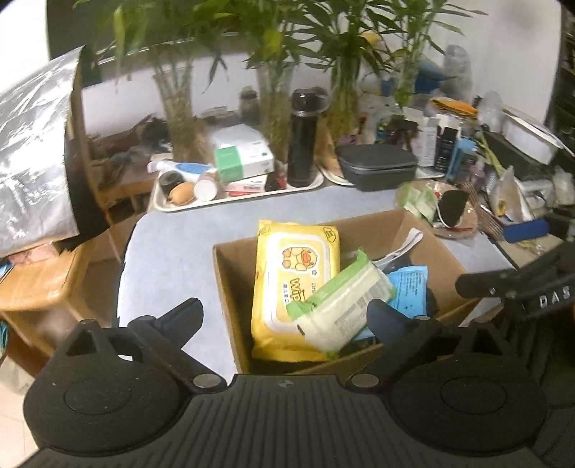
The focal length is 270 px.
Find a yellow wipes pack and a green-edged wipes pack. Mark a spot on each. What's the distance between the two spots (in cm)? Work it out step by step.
Yellow wipes pack: at (298, 259), depth ~ 25.5 cm
Green-edged wipes pack: at (330, 317), depth ~ 21.9 cm
Gap in the image plane ~ 5.5 cm
Depth gap = 25.5 - 21.9 = 3.6 cm
Total distance = sqrt(gap in the image plane**2 + depth gap**2) = sqrt(5.5**2 + 3.6**2) = 6.6 cm
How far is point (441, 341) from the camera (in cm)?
8.0
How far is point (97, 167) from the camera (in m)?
0.811
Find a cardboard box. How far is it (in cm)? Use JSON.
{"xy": [378, 233], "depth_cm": 35.0}
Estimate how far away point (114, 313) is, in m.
0.406
